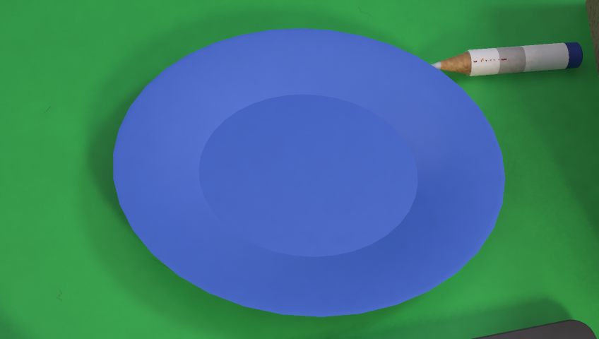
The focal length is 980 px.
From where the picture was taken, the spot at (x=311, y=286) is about 48.8 cm away.
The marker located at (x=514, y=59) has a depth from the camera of 61.0 cm.
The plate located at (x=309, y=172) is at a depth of 55.1 cm.
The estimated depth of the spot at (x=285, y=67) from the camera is 60.0 cm.
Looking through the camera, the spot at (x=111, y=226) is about 52.4 cm away.
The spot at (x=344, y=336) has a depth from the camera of 48.4 cm.
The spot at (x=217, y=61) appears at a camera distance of 59.5 cm.
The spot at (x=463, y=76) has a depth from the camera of 61.8 cm.
